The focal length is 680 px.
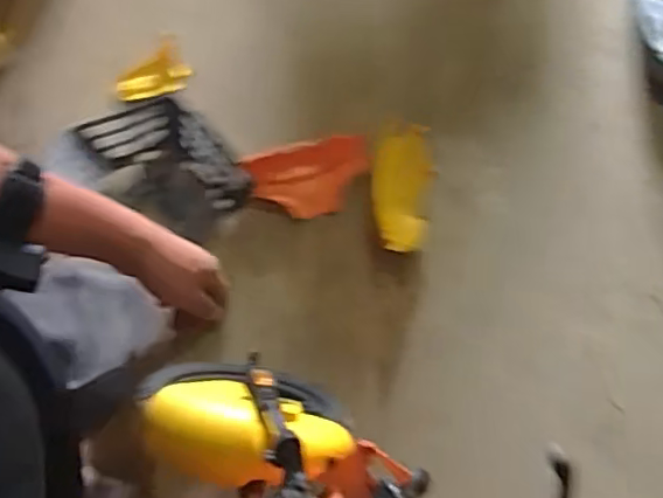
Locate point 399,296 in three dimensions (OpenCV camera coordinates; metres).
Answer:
(0.151, 0.105, 1.508)

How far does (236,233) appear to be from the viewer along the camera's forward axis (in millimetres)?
1515

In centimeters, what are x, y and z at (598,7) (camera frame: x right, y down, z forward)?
(67.7, -61.3, 178.2)

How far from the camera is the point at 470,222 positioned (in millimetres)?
1553

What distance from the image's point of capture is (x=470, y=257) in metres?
1.537

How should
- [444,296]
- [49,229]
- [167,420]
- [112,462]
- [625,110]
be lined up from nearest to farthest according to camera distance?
[49,229] → [167,420] → [112,462] → [444,296] → [625,110]

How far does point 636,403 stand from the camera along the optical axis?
156.9 cm

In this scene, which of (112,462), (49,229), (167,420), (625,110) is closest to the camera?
(49,229)

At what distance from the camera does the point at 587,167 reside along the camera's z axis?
1.683 metres

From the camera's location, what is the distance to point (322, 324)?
1475 millimetres

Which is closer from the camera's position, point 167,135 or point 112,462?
point 112,462

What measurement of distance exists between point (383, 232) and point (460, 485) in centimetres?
55.2

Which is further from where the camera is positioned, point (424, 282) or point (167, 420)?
point (424, 282)

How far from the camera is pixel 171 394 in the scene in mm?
1069

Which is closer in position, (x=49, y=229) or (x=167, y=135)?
(x=49, y=229)

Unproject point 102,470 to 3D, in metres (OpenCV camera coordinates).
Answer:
(-0.465, 0.448, 1.335)

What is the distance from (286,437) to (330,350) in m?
0.544

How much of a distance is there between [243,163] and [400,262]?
1.370 feet

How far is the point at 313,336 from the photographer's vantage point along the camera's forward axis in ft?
4.802

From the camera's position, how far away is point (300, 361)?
144.3 cm

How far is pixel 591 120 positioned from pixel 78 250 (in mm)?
1461

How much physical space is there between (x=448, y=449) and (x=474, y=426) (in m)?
0.075

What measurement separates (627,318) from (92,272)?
1265 mm
